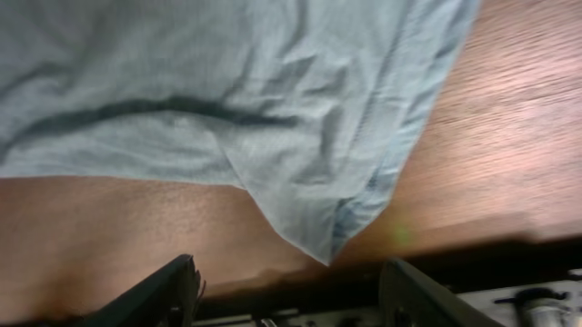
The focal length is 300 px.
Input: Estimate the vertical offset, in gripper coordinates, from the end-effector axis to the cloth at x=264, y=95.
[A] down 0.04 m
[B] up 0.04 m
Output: B
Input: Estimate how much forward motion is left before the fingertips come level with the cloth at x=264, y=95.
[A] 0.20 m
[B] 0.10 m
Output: B
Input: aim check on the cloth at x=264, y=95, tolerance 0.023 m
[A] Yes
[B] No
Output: B
